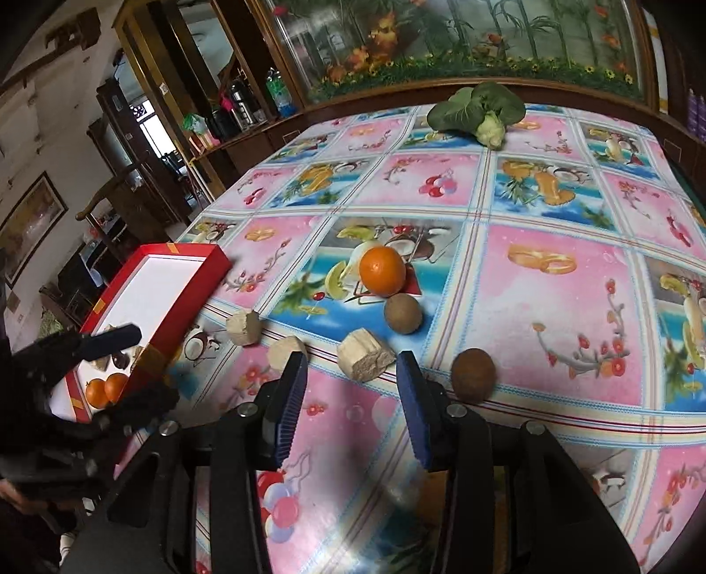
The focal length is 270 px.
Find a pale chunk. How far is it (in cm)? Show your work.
Position in the image: (365, 360)
Edge pixels: (345, 374), (380, 339)
Size in the image = √((380 - 345)² + (374 - 339)²) = 49 px
Real size ≈ 2.6 cm
Distance = focal length · real size / size in the image = 270 · 2.6 / 49 = 14.3 cm
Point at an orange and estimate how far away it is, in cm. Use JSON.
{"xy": [382, 270], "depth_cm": 16.3}
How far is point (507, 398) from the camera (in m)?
0.112
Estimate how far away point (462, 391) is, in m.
0.110
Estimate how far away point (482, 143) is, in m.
0.288
